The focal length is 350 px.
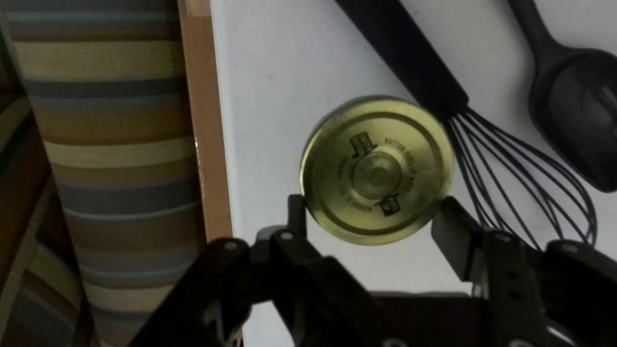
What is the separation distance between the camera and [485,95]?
208 mm

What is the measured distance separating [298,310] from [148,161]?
0.204 meters

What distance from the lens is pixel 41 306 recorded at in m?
0.281

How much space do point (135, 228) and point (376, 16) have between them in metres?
0.238

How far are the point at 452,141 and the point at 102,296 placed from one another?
0.315 m

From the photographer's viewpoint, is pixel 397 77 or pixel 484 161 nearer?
pixel 397 77

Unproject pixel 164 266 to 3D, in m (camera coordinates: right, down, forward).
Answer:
(-0.122, 0.077, 0.300)

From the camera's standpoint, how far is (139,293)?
308 millimetres

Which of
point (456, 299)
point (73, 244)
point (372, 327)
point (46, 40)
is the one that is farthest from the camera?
point (73, 244)

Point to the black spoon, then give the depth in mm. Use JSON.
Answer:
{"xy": [573, 109], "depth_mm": 193}

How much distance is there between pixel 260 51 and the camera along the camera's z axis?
0.193 metres

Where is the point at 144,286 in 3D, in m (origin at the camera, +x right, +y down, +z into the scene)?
(-0.141, 0.096, 0.305)

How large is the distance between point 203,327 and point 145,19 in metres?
0.219

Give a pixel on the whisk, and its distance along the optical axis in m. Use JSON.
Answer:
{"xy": [424, 72], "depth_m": 0.179}

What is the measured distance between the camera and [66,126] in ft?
0.831

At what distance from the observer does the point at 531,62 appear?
7.96 inches

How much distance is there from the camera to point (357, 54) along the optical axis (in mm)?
197

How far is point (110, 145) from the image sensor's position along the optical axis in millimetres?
257

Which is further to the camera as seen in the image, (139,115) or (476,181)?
(139,115)
